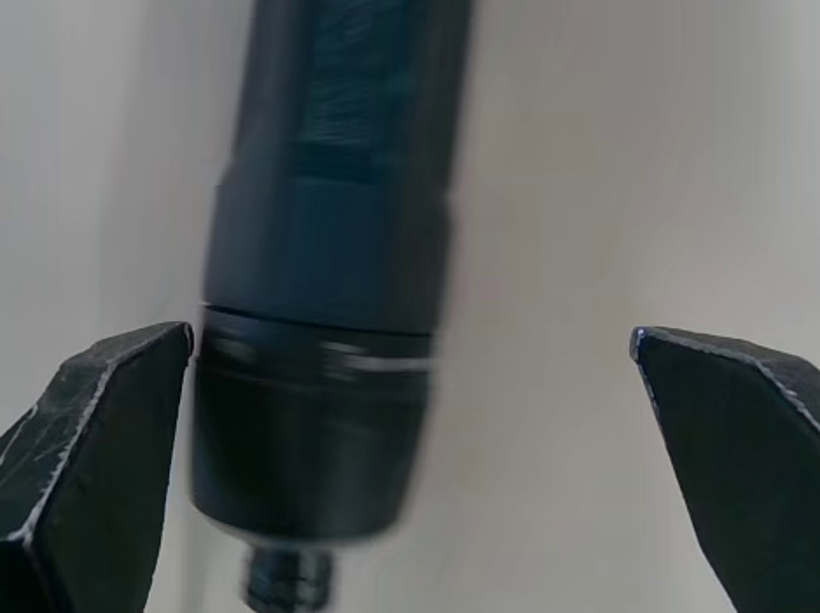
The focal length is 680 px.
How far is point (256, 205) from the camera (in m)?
0.091
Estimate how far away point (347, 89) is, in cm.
8.8
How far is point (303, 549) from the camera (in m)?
0.093
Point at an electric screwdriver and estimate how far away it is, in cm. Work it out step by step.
Position in the image: (329, 229)
Edge pixels: (216, 216), (448, 244)
Span in pixels = sqrt((448 - 216)^2 + (244 - 216)^2) = 234 px
Real span: about 3.3 cm
Depth = focal length * real span / span in pixels = 680 * 3.3 / 234 = 9.6 cm
